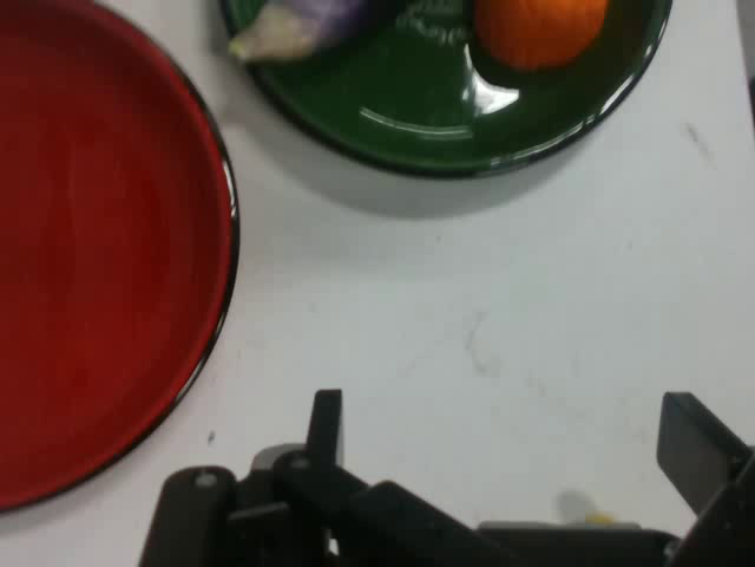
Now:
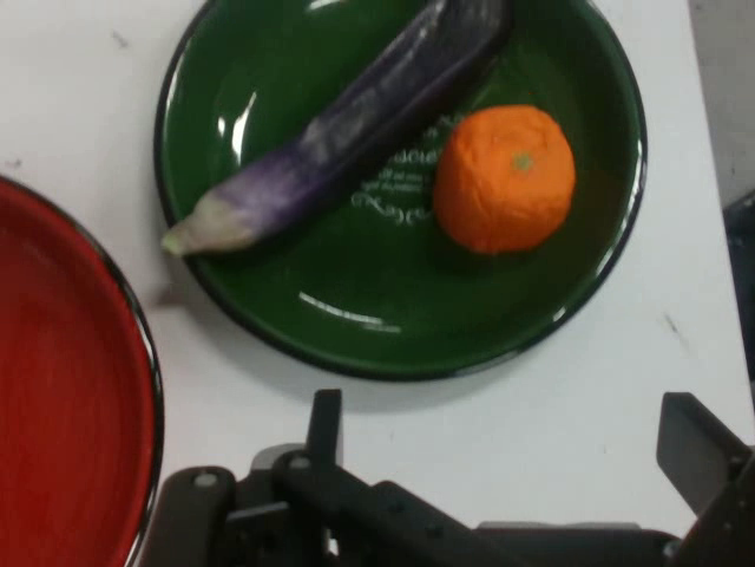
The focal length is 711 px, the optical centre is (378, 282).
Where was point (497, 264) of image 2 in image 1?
[534, 79]
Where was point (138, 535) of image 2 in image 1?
[222, 311]
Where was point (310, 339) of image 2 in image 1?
[367, 142]
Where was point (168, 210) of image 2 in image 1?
[231, 23]
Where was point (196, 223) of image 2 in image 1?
[259, 29]
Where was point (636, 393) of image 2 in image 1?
[660, 196]
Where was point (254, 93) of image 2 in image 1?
out of view
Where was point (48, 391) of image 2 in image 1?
[126, 199]
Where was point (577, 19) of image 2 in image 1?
out of view
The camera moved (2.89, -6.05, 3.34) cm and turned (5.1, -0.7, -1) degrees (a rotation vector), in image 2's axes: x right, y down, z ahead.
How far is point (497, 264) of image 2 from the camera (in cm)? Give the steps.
Same point in image 1: (534, 79)
Lens distortion: small
With the camera's turn undone = (534, 79) rotated by (-5.1, 0.7, 1) degrees = (543, 148)
Parallax in y = 148 − 264 = -116 px
Pixels from centre = 148 − 282 = -134 px
Depth = (focal length × move down − pixels from centre × move ahead) ÷ parallax = (711 × (-6.05) − (-134) × 3.34) ÷ (-116) = (-4301.55 − (-447.56)) ÷ (-116) = -3853.99 ÷ (-116) = 33.2 cm
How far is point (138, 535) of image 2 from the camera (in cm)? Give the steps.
Same point in image 1: (222, 311)
Lens distortion: small
With the camera's turn undone = (222, 311) rotated by (-5.1, 0.7, 1) degrees = (229, 372)
Parallax in y = 372 − 535 = -163 px
Pixels from centre = 372 − 282 = 90 px
Depth = (focal length × move down − pixels from centre × move ahead) ÷ parallax = (711 × (-6.05) − 90 × 3.34) ÷ (-163) = (-4301.55 − 300.6) ÷ (-163) = -4602.15 ÷ (-163) = 28.2 cm
